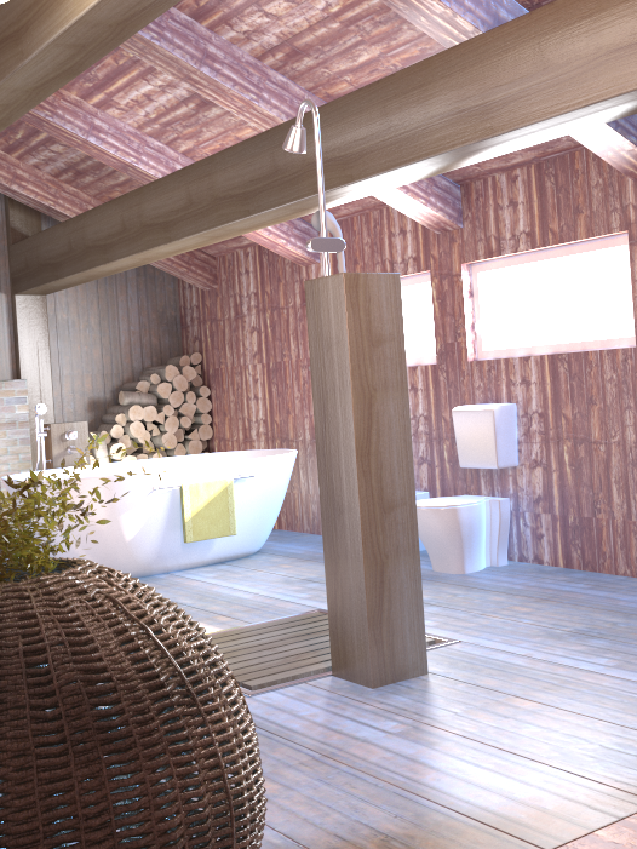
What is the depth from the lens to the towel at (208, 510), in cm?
652.4
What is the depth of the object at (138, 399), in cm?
885.3
